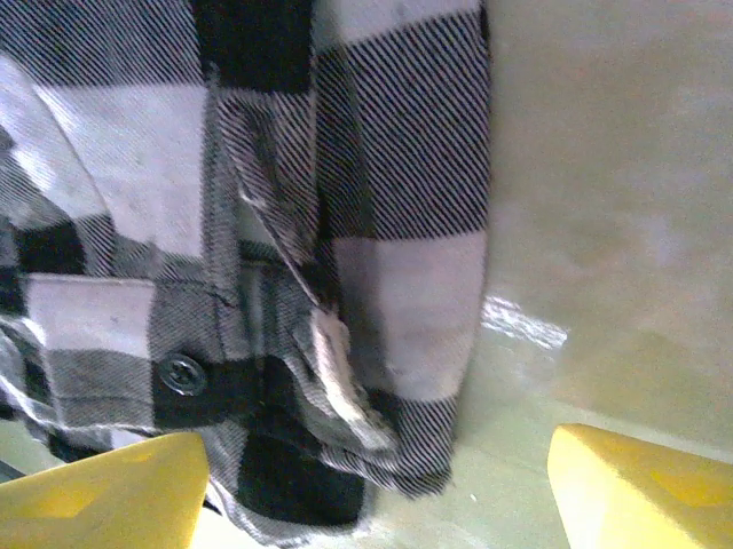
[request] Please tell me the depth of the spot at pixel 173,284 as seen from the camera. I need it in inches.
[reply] About 4.3 inches.
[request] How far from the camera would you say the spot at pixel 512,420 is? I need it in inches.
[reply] About 4.3 inches.
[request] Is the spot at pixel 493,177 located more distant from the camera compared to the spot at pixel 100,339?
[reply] No.
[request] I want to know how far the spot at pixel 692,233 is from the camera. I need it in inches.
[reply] About 3.1 inches.
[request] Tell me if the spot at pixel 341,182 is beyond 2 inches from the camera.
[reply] Yes.
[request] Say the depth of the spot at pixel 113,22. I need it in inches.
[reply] About 3.4 inches.
